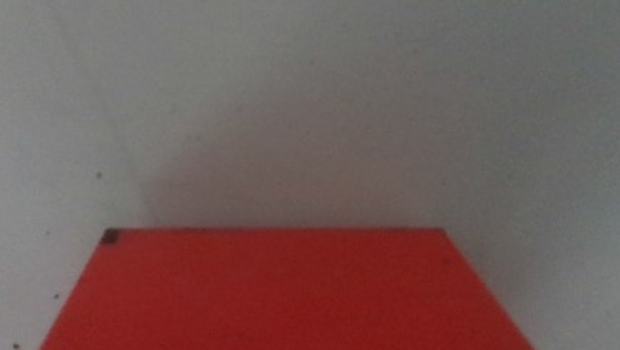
[request] I'd like the distance from the camera to the point at 84,330.
[reply] 9.9 cm
[request] depth of the point at 333,187
[reply] 13.5 cm
[request] Depth to the point at 484,255, please.
[reply] 14.1 cm
[request] Is distance camera to the point at 158,151 smaller than 7 cm? Reply YES or NO.
[reply] NO
